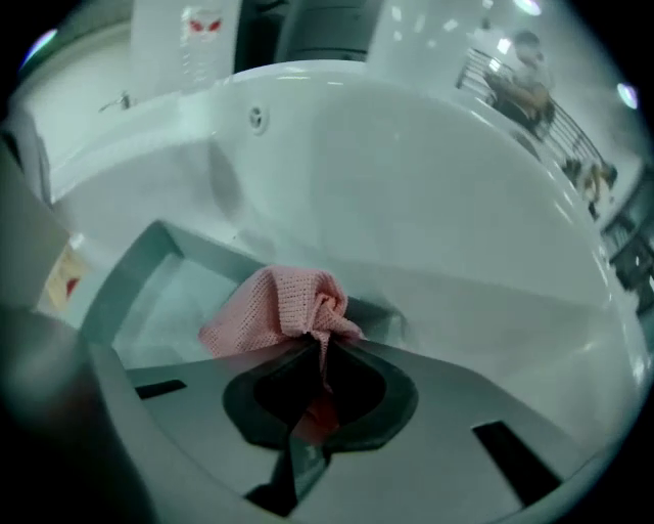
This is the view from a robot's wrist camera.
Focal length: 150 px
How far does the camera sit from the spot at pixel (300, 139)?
Approx. 81 millimeters
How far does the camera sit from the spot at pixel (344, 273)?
Approx. 119 millimeters
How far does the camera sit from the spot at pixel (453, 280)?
Approx. 70 millimeters
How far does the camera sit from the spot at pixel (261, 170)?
Approx. 117 millimeters
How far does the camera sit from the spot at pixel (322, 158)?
Approx. 80 millimeters
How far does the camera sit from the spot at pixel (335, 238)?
Approx. 107 millimeters
